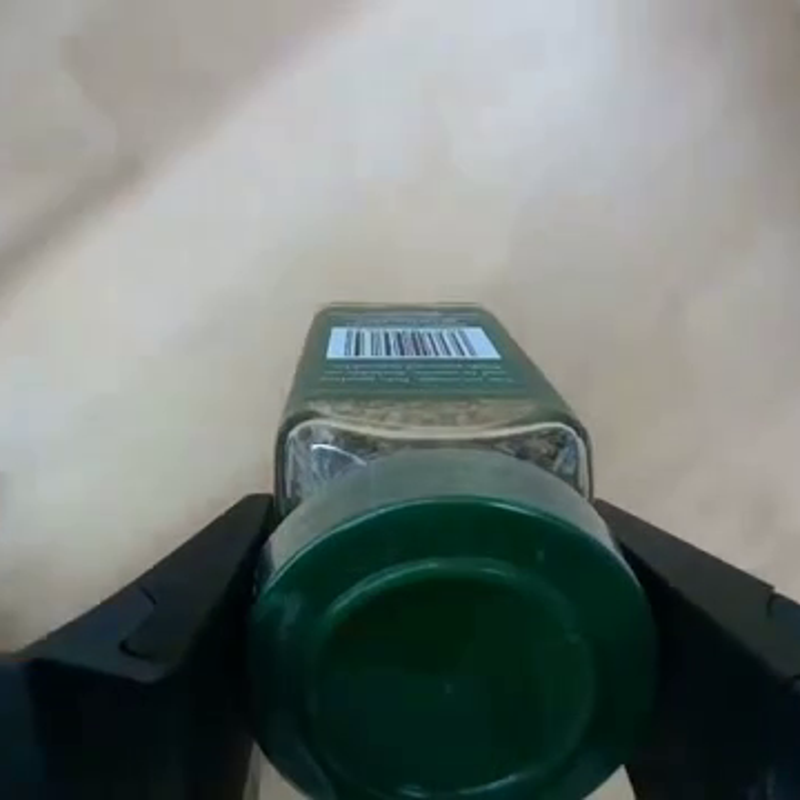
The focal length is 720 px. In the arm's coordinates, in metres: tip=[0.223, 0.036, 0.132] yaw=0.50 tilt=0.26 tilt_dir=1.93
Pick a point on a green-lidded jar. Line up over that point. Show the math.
Green-lidded jar: pixel (441, 565)
Going straight down, the gripper lands at: (404, 532)
Offset right in the image ≈ -0.002 m
Offset up in the image ≈ 0.008 m, ignoring height (the point only appears below the landing spot because of the viewpoint)
Image right, in the arm's axes = (cos(yaw), sin(yaw)) = (cos(0.50), sin(0.50)) = (0.878, 0.479)
Image up, in the arm's axes = (-sin(yaw), cos(yaw)) = (-0.479, 0.878)
Move = offset right · image right + offset up · image up = -0.002 · (0.878, 0.479) + 0.008 · (-0.479, 0.878) = (-0.006, 0.006) m
Target = tip + move = (0.223, 0.036) + (-0.006, 0.006) = (0.217, 0.042) m
Distance to move = √((-0.006)² + 0.006²) = 0.008 m
Lined up already (within 0.02 m)? 0.008 < 0.02, so yes
